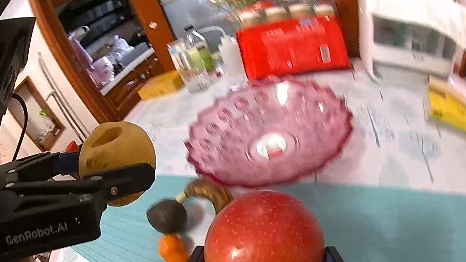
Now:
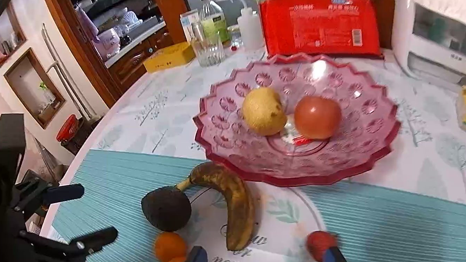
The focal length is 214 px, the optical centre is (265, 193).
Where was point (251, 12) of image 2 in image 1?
[230, 39]
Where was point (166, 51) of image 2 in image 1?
[158, 79]
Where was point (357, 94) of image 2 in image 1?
[321, 107]
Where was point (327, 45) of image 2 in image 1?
[298, 64]
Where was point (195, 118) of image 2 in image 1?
[185, 143]
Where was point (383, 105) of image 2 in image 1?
[341, 114]
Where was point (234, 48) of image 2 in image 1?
[218, 74]
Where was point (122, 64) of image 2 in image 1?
[117, 91]
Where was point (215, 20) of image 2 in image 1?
[199, 49]
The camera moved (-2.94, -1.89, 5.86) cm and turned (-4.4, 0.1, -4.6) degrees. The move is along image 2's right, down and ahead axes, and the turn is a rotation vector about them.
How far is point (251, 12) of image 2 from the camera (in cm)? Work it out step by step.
Same point in image 1: (230, 39)
Lens distortion: too large to triangulate
Estimated depth ≈ 41.3 cm
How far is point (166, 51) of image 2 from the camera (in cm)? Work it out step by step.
Same point in image 1: (158, 79)
Lens distortion: too large to triangulate
Estimated depth ≈ 53.6 cm
